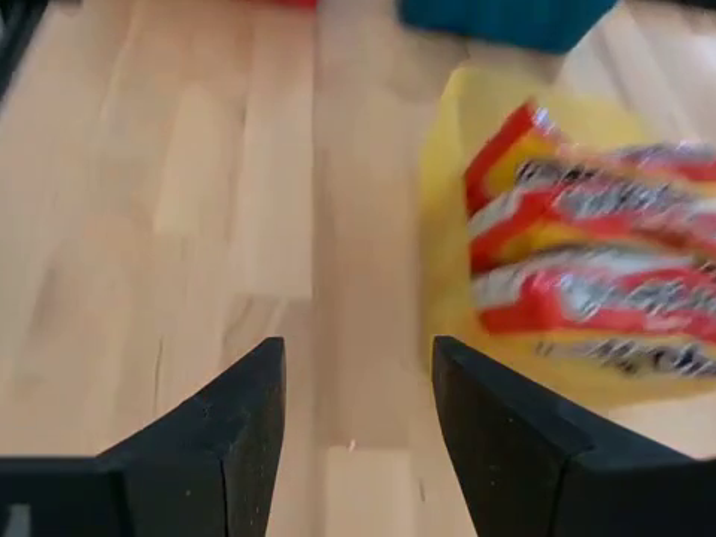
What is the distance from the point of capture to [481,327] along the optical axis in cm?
20.1

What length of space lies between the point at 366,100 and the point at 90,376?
0.870ft

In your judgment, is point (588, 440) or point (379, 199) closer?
point (588, 440)

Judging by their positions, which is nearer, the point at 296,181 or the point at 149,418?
the point at 149,418

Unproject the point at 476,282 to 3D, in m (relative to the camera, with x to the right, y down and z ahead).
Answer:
(0.049, 0.006, 0.209)

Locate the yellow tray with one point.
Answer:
(449, 284)

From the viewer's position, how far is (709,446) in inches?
11.03

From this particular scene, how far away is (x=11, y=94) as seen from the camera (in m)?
0.29

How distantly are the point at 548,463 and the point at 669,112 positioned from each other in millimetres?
492

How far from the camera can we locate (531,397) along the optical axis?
0.256 ft

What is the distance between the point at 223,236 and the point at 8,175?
0.414 feet

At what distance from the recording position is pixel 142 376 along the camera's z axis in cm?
22.1

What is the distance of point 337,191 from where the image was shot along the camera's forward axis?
311 millimetres

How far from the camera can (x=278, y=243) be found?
279mm

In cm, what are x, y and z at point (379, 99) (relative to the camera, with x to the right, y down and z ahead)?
(1.6, -12.8, 36.9)

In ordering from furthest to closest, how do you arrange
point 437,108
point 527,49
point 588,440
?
point 527,49 > point 437,108 > point 588,440

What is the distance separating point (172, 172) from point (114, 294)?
0.09m

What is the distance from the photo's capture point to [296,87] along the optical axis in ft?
1.16
